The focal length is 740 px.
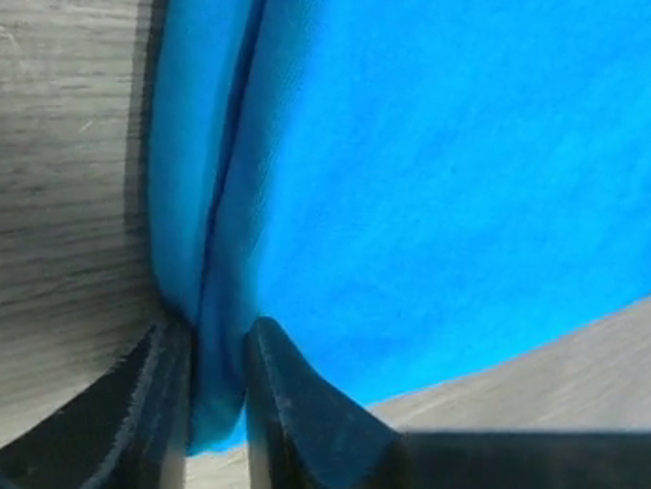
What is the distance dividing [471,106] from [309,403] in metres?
0.088

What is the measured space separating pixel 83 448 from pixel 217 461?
117 mm

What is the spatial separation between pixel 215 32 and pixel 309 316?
0.064 meters

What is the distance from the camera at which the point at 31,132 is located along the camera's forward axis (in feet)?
0.350

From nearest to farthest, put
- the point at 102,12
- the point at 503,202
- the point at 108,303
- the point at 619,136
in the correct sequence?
the point at 102,12
the point at 108,303
the point at 503,202
the point at 619,136

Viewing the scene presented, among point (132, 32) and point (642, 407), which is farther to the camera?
point (642, 407)

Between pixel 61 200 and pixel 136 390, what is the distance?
0.127 ft

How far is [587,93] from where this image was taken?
18.6 centimetres

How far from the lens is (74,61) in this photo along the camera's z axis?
0.106 meters

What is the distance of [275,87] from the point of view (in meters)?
0.120

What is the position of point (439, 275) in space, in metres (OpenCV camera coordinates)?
(0.026, 0.007, 0.178)

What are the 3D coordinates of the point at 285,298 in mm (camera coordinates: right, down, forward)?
(-8, 10, 145)

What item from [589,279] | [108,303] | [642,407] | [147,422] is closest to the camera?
[147,422]

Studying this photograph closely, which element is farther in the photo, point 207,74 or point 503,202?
point 503,202

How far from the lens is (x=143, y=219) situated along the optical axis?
131mm

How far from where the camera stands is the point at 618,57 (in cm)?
18.8

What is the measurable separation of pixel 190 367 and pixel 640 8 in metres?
0.137

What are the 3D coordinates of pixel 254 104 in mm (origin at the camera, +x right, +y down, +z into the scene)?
(-12, -23, 122)

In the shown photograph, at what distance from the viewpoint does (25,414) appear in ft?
0.438

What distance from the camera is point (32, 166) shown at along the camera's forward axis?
11.0cm

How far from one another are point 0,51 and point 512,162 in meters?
0.120

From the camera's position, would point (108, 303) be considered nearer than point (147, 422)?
No

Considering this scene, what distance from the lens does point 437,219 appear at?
16.8 cm
